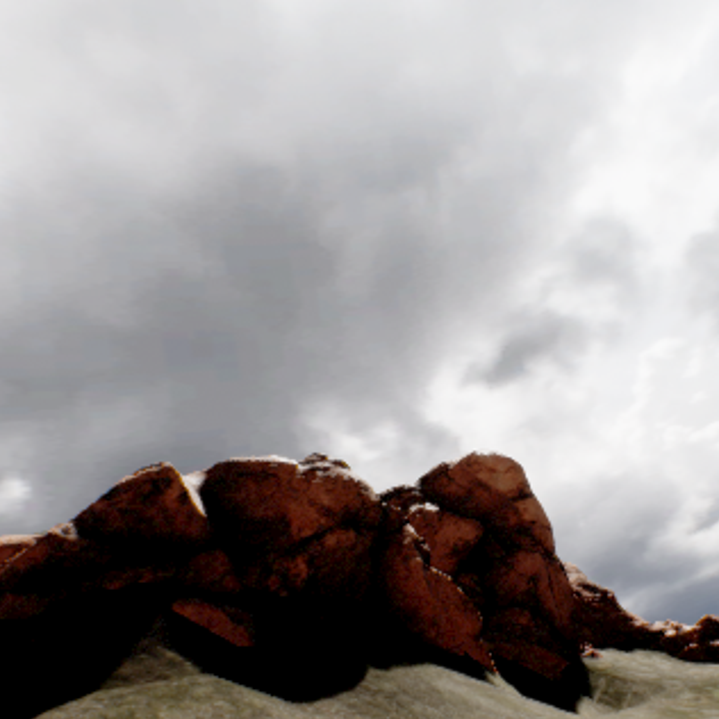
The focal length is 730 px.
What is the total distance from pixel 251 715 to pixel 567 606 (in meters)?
17.9

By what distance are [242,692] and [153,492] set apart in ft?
21.2

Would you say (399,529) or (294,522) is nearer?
(294,522)

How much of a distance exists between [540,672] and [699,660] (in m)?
7.29

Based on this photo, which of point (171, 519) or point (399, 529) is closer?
point (171, 519)

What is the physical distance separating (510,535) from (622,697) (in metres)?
7.77

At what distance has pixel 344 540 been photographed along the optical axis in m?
15.9

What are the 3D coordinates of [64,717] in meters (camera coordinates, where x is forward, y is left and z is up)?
(10.05, 3.98, -5.04)

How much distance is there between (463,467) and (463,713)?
15226mm

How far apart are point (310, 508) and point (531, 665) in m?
8.70

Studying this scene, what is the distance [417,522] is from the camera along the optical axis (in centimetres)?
2446

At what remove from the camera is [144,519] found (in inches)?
627

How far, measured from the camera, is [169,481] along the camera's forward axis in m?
16.1

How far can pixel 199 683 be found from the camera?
10.8m

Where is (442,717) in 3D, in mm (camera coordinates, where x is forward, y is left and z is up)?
(11192, -1369, -6034)

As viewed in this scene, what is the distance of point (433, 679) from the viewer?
13.0 m

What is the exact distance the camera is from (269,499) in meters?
16.7

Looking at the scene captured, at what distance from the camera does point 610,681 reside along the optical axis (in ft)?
61.2

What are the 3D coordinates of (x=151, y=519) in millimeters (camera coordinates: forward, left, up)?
(15891, 4278, -3626)

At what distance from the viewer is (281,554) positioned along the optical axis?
15.4m
